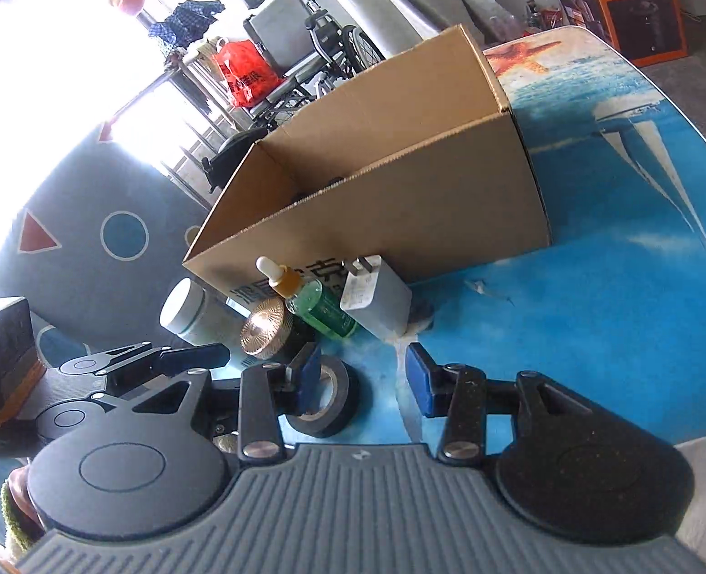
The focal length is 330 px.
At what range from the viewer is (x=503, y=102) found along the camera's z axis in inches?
5.72

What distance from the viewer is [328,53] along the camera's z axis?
3.910 ft

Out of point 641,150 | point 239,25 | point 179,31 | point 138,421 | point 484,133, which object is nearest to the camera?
point 138,421

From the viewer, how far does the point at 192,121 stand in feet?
5.229

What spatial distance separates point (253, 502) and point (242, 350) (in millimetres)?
290

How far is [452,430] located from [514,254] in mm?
199

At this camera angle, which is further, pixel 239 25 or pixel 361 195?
pixel 239 25

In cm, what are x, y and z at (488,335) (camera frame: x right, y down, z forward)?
(9.0, 3.3, 21.3)

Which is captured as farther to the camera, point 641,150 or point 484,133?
point 641,150

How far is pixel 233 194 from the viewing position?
383 millimetres

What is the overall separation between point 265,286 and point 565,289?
25.8 centimetres

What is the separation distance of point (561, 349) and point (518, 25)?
1.546 metres

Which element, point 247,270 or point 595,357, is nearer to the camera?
point 595,357

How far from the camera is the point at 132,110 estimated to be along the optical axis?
1.267 meters

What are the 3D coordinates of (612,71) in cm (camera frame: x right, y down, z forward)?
(31.2, -25.6, 25.2)

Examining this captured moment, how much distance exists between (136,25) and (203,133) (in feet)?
3.490

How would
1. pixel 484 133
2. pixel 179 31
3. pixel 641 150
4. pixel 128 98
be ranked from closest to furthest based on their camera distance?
pixel 484 133 < pixel 641 150 < pixel 179 31 < pixel 128 98

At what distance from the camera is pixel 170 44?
111.8 cm

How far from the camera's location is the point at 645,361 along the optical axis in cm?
13.6

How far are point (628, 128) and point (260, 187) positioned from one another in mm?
433

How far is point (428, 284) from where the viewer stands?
0.879 feet

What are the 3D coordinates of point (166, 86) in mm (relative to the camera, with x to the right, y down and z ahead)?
(-1060, -1105, 1439)

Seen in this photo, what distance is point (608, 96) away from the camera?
0.793 ft
